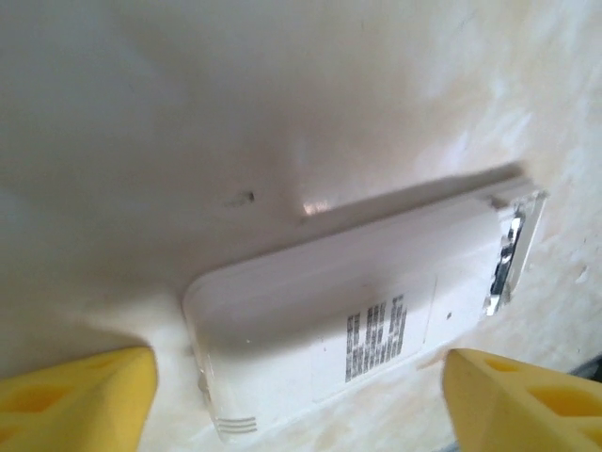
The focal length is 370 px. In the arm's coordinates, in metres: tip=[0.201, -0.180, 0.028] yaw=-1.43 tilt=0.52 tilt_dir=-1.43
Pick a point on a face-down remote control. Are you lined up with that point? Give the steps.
Face-down remote control: pixel (357, 311)
Spot straight below the gripper: (298, 364)
Gap right in the picture: about 0.018 m
Gap up in the picture: about 0.011 m
Picture right, in the arm's axes = (cos(yaw), sin(yaw)) = (cos(-1.43), sin(-1.43)) = (0.140, -0.990)
Picture up, in the arm's axes = (-sin(yaw), cos(yaw)) = (0.990, 0.140)
Move = gap right * picture right + gap up * picture up = 0.018 * (0.140, -0.990) + 0.011 * (0.990, 0.140) = (0.013, -0.016) m
Goal = tip + move = (0.201, -0.180) + (0.013, -0.016) = (0.214, -0.196) m
Distance to move = sqrt(0.013^2 + (-0.016)^2) = 0.021 m
Lined up (within 0.02 m)? 0.021 >= 0.02, so no
